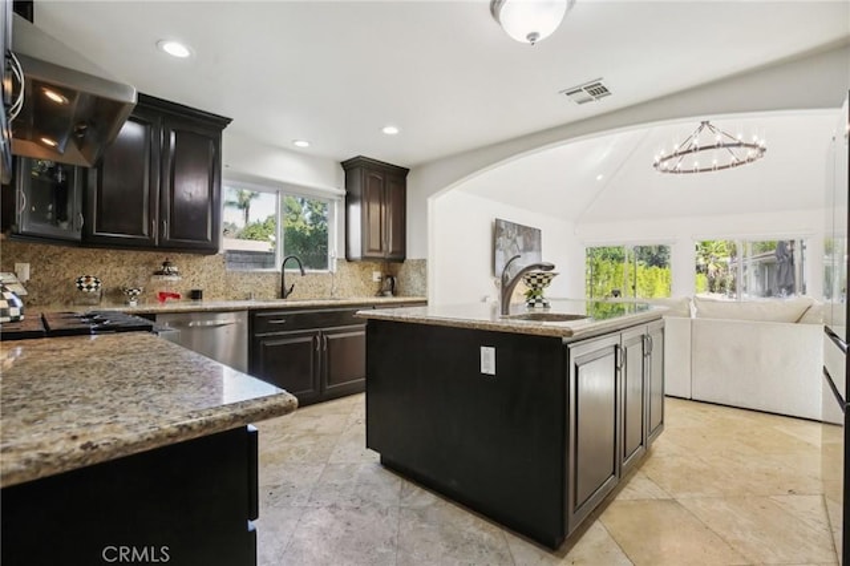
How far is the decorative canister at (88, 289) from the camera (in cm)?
287.8
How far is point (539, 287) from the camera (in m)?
2.572
